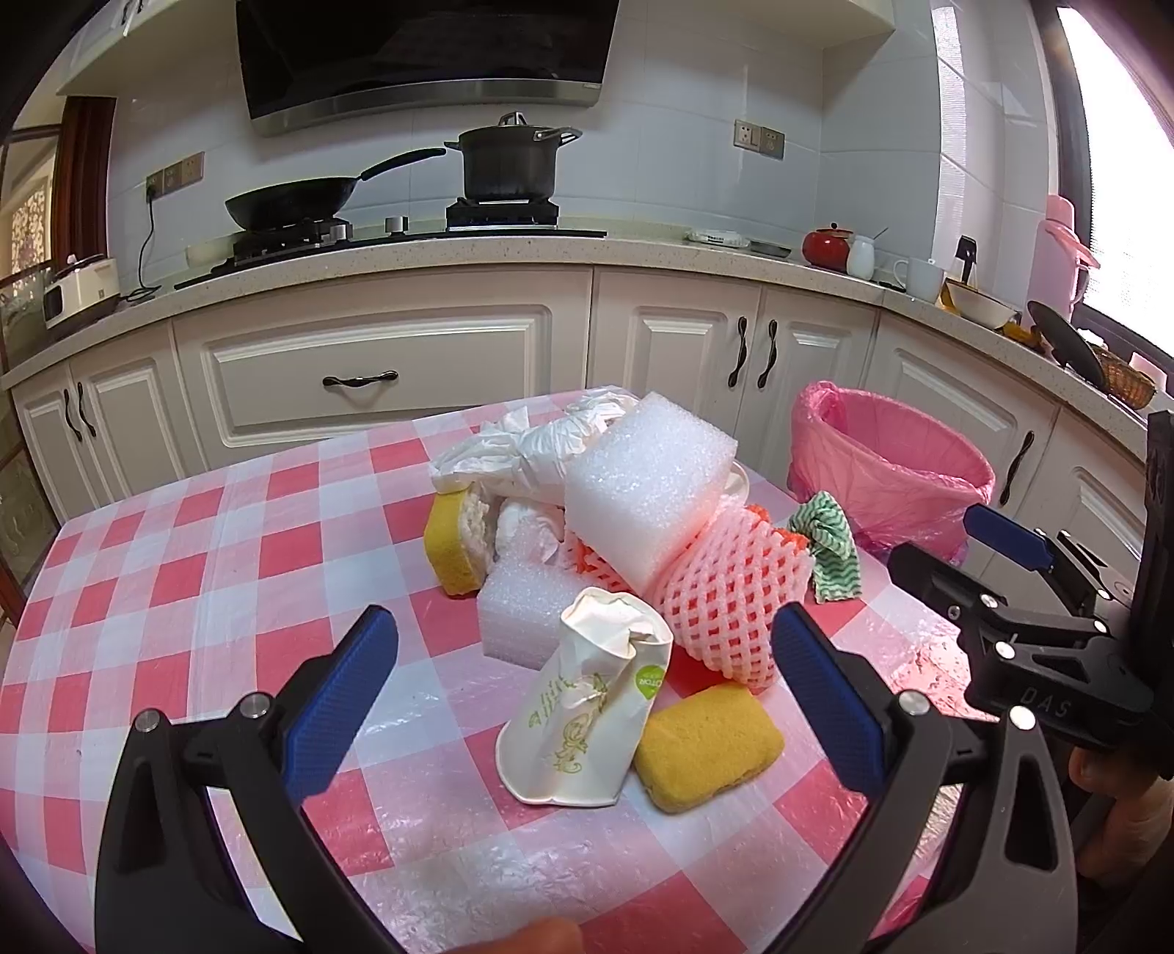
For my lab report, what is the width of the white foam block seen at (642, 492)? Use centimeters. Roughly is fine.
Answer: 8 centimeters.
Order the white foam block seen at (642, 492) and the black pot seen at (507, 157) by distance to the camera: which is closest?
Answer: The white foam block.
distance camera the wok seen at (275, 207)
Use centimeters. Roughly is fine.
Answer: 60 centimeters.
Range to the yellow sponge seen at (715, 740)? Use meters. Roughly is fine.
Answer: 0.17 meters.
